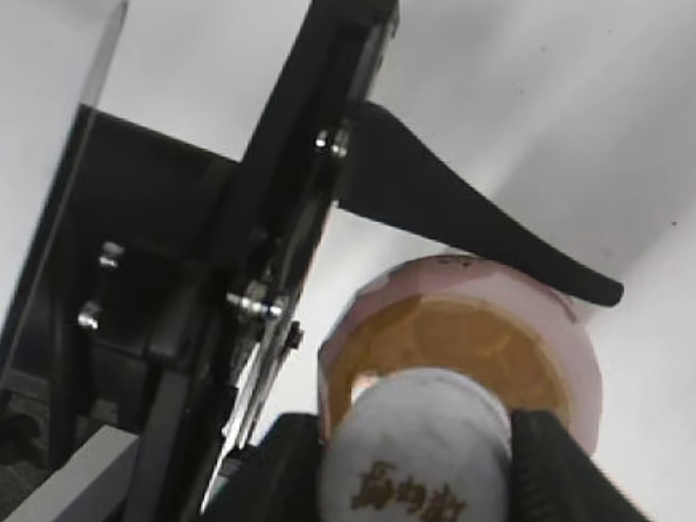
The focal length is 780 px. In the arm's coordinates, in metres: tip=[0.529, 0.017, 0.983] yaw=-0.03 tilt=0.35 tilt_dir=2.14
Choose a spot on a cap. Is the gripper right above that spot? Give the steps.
Cap: at (414, 502)
Going straight down, the gripper lands at: (417, 471)
Gap right in the image ≈ 0.002 m
Gap up in the image ≈ 0.000 m
Image right, in the arm's axes = (cos(yaw), sin(yaw)) = (cos(-0.03), sin(-0.03)) = (1.000, -0.030)
Image up, in the arm's axes = (-sin(yaw), cos(yaw)) = (0.030, 1.000)
Move = gap right * image right + gap up * image up = 0.002 * (1.000, -0.030) + 0.000 * (0.030, 1.000) = (0.002, 0.000) m
Target = tip + move = (0.529, 0.017) + (0.002, 0.000) = (0.531, 0.017) m
Length of the move = sqrt(0.002^2 + 0.000^2) = 0.002 m
Lined up (within 0.02 m)? 0.002 < 0.02, so yes
